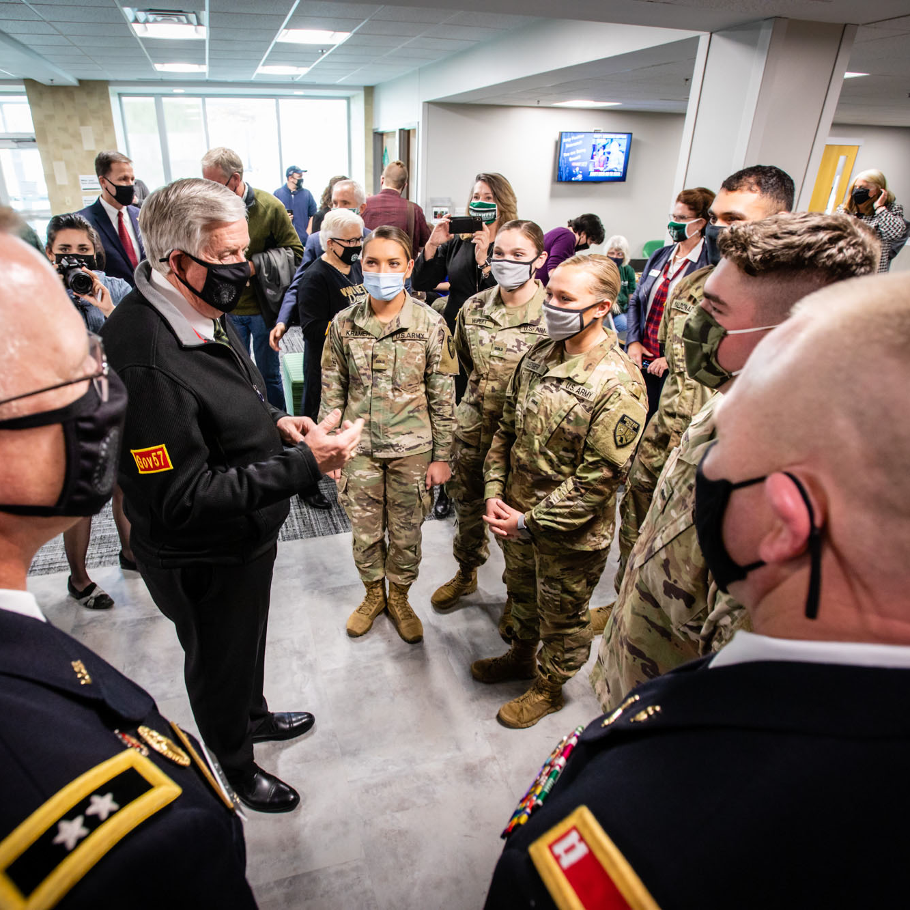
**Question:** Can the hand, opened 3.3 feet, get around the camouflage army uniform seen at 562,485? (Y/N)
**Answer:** Y

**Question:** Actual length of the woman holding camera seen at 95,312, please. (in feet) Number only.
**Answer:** 5.6

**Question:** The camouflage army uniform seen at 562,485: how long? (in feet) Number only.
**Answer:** 3.6

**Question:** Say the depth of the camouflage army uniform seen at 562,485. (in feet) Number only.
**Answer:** 7.0

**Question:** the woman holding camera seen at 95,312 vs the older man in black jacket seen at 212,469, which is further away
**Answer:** woman holding camera

